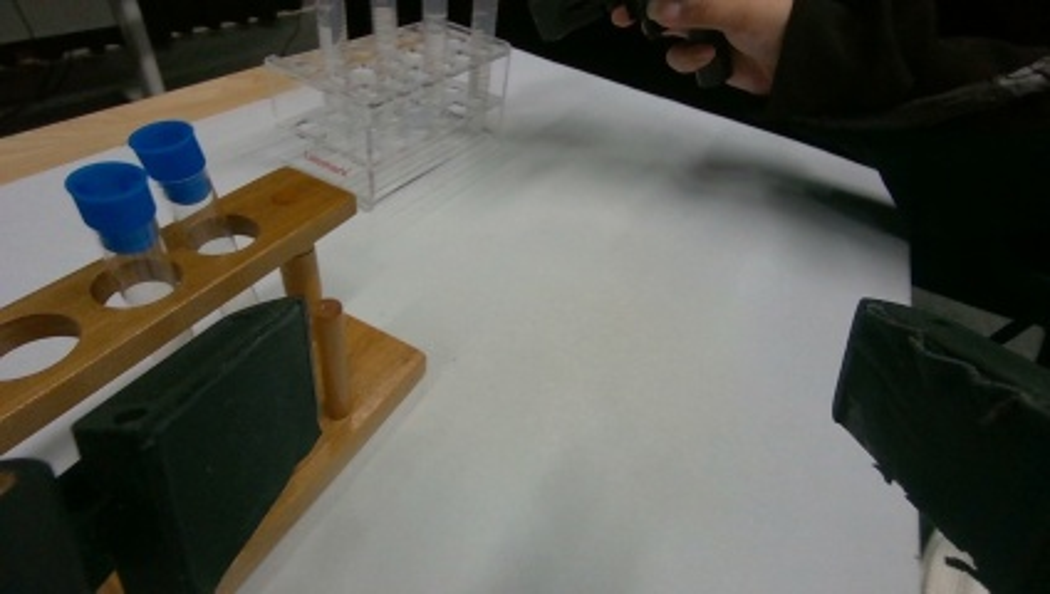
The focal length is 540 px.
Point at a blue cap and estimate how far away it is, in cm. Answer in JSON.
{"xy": [107, 186], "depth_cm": 12.9}
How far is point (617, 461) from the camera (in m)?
0.23
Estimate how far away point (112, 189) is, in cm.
13.0
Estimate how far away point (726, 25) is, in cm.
34.5
